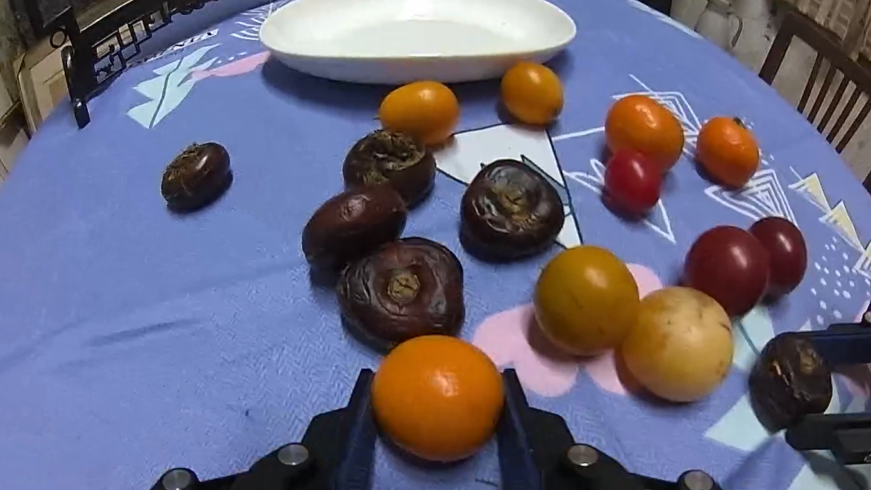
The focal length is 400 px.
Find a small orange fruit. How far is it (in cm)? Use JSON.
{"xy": [438, 397], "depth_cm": 9.7}
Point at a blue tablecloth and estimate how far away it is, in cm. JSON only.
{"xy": [120, 311], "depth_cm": 14.1}
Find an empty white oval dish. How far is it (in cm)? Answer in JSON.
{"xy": [415, 29], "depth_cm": 29.6}
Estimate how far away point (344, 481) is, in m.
0.076
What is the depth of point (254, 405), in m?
0.122
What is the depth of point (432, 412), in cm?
9.6
